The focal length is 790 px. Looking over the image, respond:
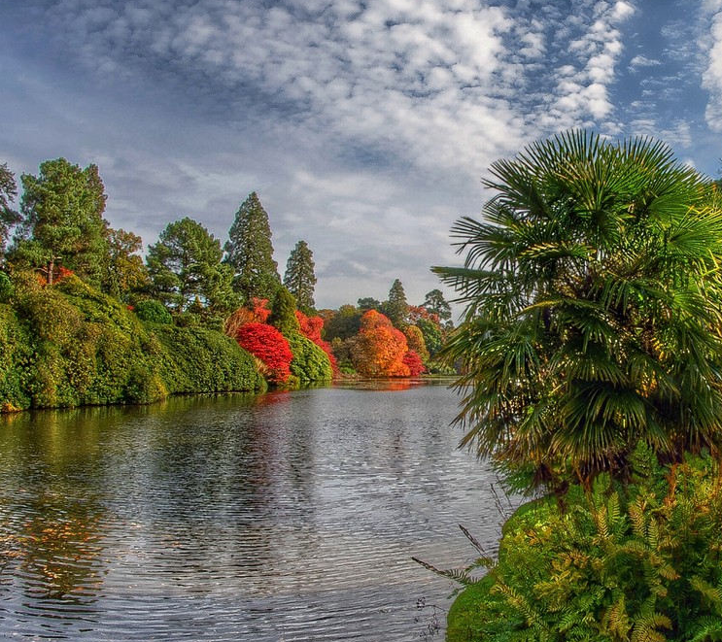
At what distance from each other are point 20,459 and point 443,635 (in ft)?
52.9

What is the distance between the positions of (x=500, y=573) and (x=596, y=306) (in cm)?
287

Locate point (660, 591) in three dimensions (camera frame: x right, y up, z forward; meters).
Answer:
(2.22, -2.02, 6.03)

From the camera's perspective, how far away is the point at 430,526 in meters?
14.9

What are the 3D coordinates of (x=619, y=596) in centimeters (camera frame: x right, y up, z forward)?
(192, -207, 603)

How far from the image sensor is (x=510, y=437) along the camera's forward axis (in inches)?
332

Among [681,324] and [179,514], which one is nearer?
[681,324]

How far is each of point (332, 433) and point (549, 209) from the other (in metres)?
23.6

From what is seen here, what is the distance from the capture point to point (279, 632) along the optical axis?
918 cm

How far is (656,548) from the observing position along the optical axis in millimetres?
6173

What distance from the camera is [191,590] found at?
35.3ft

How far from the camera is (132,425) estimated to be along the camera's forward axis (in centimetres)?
3224

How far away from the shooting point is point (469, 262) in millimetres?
8814

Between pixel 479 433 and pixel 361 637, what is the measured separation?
2.74 metres

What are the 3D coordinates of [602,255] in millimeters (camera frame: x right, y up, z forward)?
(2500, 670, 8408)

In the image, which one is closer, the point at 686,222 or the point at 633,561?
the point at 633,561

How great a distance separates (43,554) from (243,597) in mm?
3749

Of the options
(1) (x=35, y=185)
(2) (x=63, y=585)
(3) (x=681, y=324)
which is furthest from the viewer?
(1) (x=35, y=185)

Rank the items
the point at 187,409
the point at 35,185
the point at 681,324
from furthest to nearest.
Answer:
the point at 35,185
the point at 187,409
the point at 681,324

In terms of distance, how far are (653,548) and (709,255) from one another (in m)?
3.28

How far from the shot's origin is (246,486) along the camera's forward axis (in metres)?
19.1

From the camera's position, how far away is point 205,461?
74.8 feet

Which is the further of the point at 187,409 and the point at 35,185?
the point at 35,185
